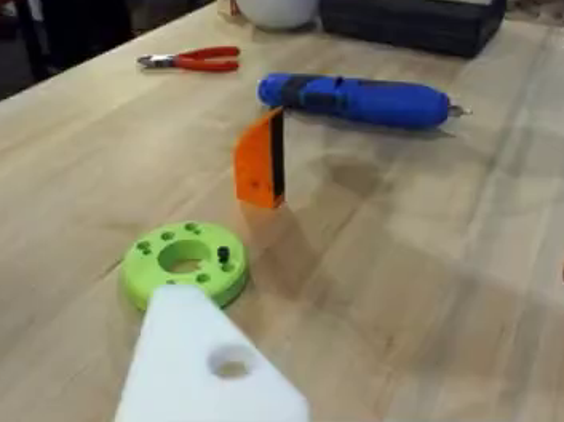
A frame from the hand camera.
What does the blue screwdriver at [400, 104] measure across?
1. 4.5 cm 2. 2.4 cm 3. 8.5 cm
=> 1.
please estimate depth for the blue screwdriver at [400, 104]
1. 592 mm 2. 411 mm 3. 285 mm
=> 1.
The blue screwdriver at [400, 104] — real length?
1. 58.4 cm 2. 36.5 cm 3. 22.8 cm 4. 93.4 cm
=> 3.
